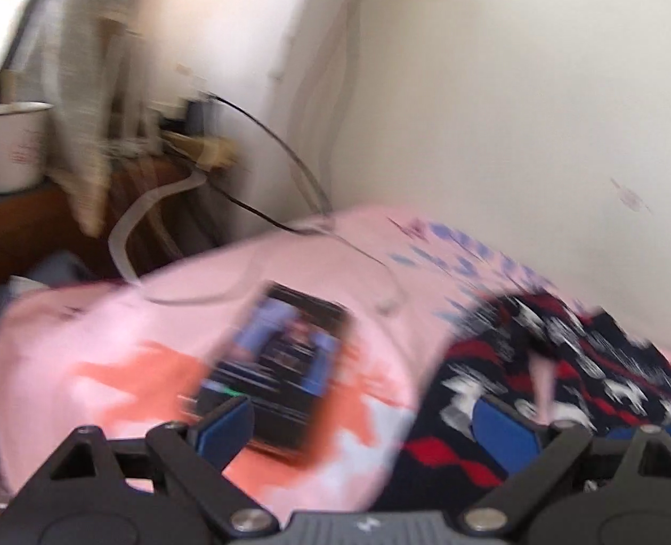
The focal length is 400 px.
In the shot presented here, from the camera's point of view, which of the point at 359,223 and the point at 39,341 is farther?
the point at 359,223

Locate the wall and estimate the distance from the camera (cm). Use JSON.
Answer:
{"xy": [545, 103], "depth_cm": 52.1}

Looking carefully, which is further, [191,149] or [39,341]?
[191,149]

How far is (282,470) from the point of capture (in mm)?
206

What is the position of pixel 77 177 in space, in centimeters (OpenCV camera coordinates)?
(-30.8, -11.9, 39.4)

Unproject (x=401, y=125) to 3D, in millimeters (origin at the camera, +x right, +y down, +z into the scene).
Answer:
(105, -246, 629)

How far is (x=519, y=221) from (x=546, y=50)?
29.1 cm

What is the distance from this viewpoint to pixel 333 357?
299 millimetres

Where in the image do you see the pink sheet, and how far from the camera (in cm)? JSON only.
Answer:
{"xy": [156, 326], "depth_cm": 28.4}

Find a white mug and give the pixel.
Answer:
(7,148)

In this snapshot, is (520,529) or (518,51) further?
(518,51)

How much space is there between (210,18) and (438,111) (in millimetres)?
410

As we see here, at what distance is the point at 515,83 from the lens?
53.0 cm

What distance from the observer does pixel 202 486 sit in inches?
2.60

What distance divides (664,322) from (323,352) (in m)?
0.62

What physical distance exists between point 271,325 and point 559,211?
19.68 inches

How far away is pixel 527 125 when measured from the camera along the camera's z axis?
0.55 m

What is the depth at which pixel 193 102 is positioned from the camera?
1.691 ft

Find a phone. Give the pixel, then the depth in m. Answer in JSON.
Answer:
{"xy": [281, 369], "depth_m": 0.268}

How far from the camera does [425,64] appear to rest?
575mm

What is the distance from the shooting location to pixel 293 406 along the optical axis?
241 millimetres
